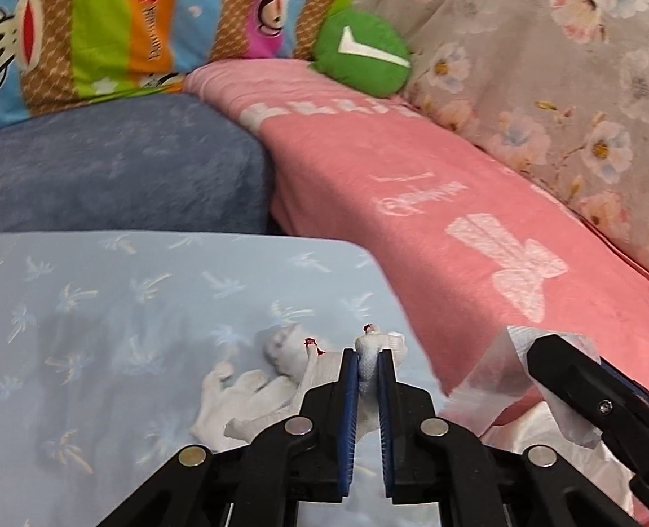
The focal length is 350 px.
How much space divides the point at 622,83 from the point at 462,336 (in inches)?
33.12

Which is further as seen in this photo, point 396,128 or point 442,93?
point 442,93

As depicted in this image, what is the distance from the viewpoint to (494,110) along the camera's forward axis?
0.913 meters

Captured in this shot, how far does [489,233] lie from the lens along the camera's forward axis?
1.903 feet

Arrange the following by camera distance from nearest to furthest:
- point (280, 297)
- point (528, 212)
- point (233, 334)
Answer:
point (233, 334), point (280, 297), point (528, 212)

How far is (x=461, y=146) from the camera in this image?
939mm

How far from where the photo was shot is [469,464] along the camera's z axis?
5.9cm

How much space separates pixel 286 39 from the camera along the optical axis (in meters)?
0.938

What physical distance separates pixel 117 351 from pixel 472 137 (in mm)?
1128

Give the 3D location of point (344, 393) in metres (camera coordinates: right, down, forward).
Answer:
(0.005, 0.037, 0.093)

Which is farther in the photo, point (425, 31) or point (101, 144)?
point (425, 31)

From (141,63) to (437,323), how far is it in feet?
2.912

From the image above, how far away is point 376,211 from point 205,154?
359 millimetres

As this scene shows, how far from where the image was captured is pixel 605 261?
67.5 cm

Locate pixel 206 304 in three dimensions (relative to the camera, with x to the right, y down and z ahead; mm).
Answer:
(-131, 44, 364)

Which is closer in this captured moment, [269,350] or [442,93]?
[269,350]

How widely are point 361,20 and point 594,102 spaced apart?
2.623 ft

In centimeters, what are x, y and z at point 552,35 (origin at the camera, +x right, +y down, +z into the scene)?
(61.4, -66.0, 66.0)

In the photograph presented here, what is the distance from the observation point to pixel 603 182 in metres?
0.731

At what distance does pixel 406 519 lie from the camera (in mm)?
240

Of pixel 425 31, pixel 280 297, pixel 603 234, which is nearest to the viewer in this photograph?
pixel 280 297

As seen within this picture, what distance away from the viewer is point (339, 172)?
0.592m

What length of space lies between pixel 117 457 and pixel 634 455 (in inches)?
12.88
